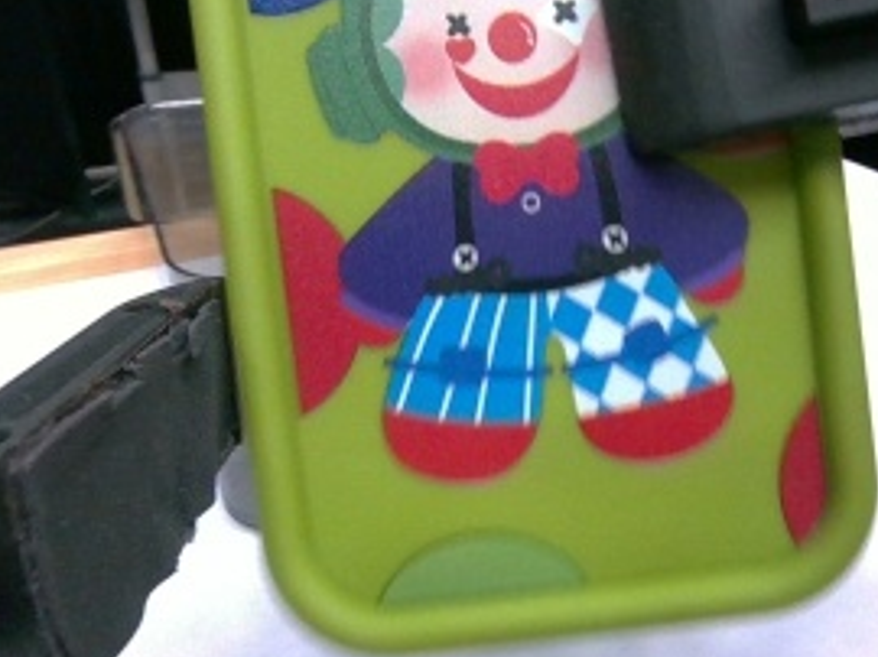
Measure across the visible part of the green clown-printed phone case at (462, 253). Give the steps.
Actual size ≈ 7.4 cm
Edge pixels: (229, 280), (843, 210)
Apparent size = √((843 - 229)² + (280 - 210)²) = 618 px
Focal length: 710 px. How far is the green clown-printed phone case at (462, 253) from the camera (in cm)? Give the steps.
Distance = focal length × actual size / apparent size = 710 × 7.4 / 618 = 8.5 cm
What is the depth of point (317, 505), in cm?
8.9
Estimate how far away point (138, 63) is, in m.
1.436
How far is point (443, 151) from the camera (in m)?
0.085
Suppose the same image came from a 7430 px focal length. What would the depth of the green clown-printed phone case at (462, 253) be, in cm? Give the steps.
Distance = focal length × actual size / apparent size = 7430 × 7.4 / 618 = 89.0 cm
